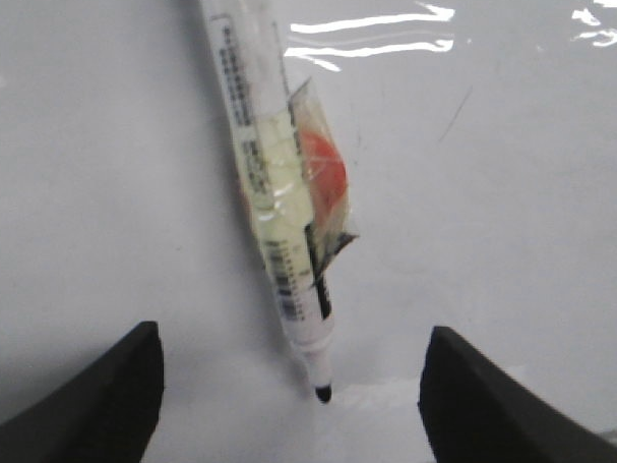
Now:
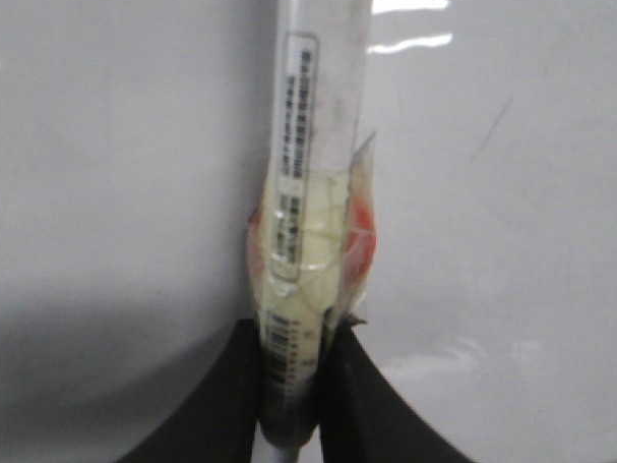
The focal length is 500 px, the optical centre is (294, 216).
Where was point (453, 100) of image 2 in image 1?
[423, 88]
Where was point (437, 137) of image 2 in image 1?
[410, 120]
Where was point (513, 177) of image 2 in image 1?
[476, 156]
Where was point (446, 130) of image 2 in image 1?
[418, 114]
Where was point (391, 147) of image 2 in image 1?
[372, 127]
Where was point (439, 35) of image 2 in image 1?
[410, 33]
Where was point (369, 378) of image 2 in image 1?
on the gripper
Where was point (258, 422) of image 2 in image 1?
on the gripper
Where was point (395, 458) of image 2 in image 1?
on the gripper
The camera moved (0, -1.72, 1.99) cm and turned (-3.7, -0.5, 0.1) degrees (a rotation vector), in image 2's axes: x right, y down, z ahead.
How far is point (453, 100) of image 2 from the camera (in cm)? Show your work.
In image 1: (423, 88)
Lens distortion: small
With the camera's turn undone = (423, 88) rotated by (3.7, 0.5, -0.1) degrees = (430, 52)
Shift in y = 52 - 100 = -48 px
Pixels from centre = 52 - 216 = -164 px
Depth = (focal length * move down - pixels from centre * move ahead) / shift = (500 * (-1.72) - (-164) * 1.99) / (-48) = (-860 - (-326.36)) / (-48) = -533.64 / (-48) = 11.1 cm
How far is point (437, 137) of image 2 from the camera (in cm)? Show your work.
In image 1: (410, 120)
Lens distortion: small
With the camera's turn undone = (410, 120) rotated by (3.7, 0.5, -0.1) degrees = (416, 86)
Shift in y = 86 - 137 = -51 px
Pixels from centre = 86 - 216 = -130 px
Depth = (focal length * move down - pixels from centre * move ahead) / shift = (500 * (-1.72) - (-130) * 1.99) / (-51) = (-860 - (-258.7)) / (-51) = -601.3 / (-51) = 11.8 cm
